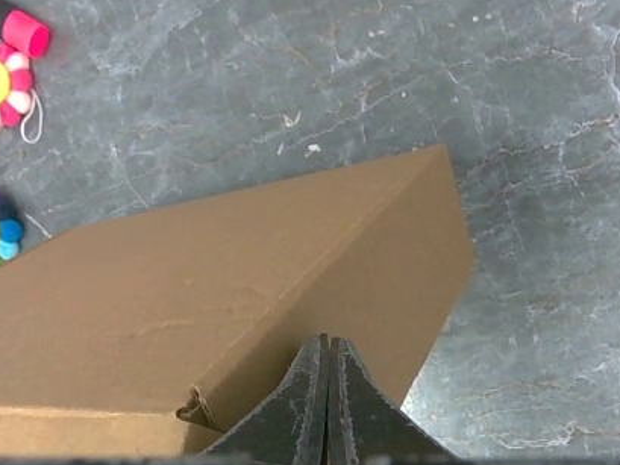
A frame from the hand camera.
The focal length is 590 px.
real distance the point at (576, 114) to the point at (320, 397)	25.7cm
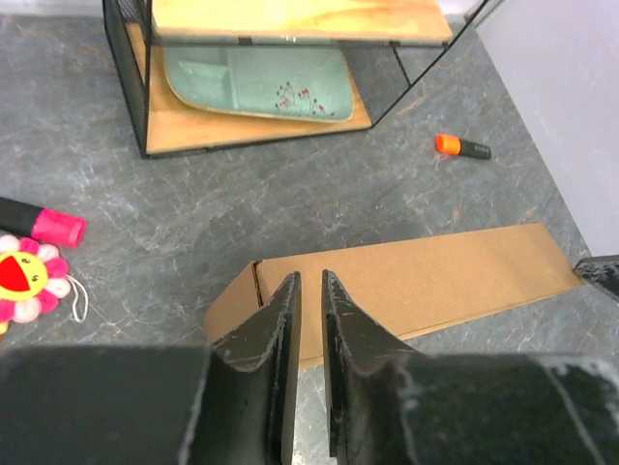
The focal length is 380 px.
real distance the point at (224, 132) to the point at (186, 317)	19.8cm
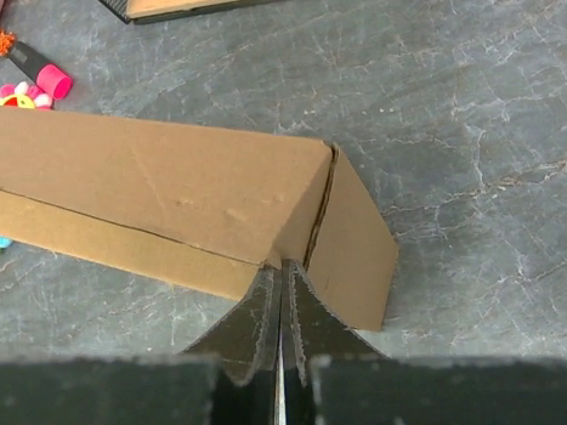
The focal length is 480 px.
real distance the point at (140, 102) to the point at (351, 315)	30.4cm
